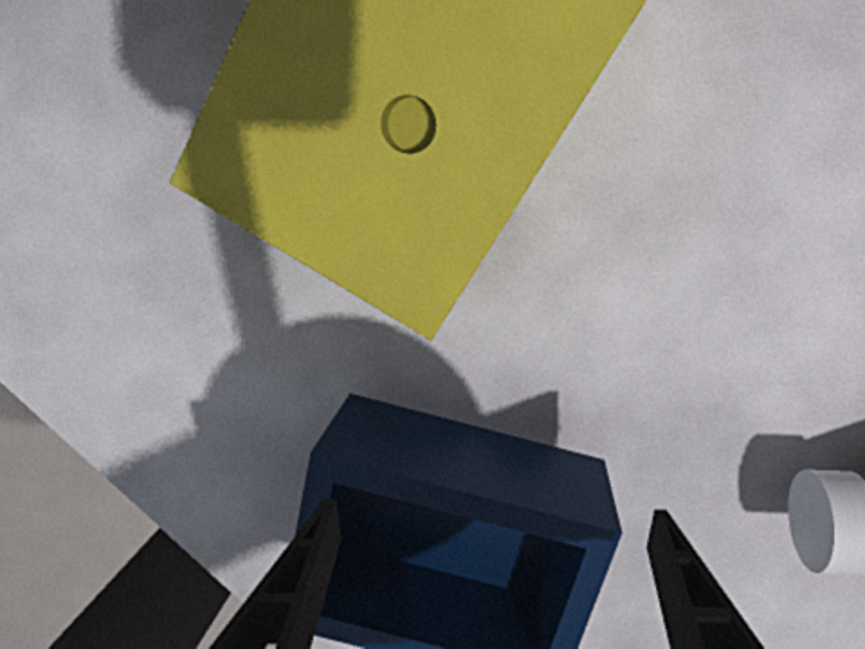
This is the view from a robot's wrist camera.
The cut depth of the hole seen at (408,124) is 9 mm.
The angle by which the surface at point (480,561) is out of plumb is 90 degrees.
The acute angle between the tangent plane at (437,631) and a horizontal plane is 90 degrees.
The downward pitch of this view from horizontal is 71 degrees.
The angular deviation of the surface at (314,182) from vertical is 90 degrees.
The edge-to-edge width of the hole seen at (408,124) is 13 mm.
